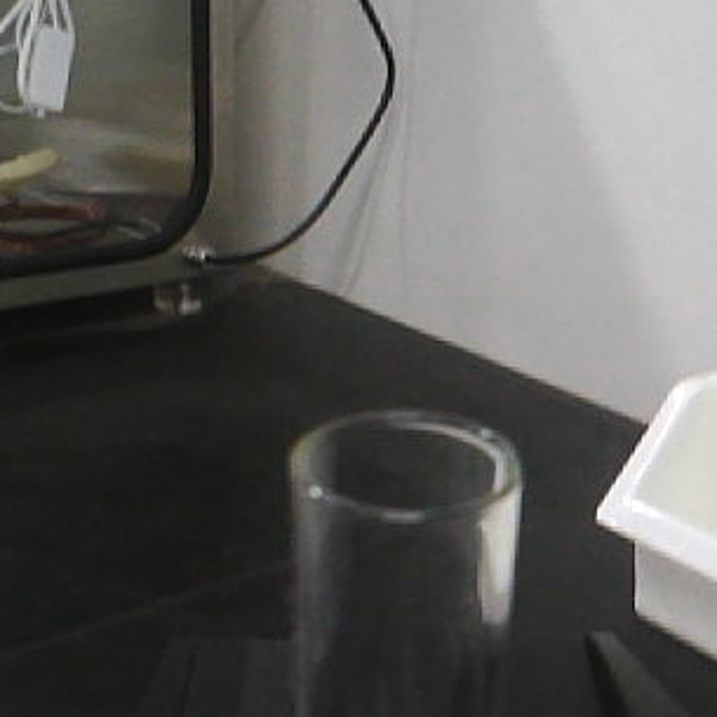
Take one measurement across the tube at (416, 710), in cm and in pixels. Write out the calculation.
Real size ≈ 1.7 cm
Opposite edges: (292, 709), (496, 711)
Size in the image = √((496 - 292)² + (711 - 709)²) = 204 px
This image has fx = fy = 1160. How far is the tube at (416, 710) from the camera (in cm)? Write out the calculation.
Distance from the camera = focal length · real size / size in the image = 1160 · 1.7 / 204 = 9.7 cm
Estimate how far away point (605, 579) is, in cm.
63.6
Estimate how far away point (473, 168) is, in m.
0.925
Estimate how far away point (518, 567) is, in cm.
64.6
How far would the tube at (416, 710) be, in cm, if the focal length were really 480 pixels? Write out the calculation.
Distance from the camera = focal length · real size / size in the image = 480 · 1.7 / 204 = 4.0 cm
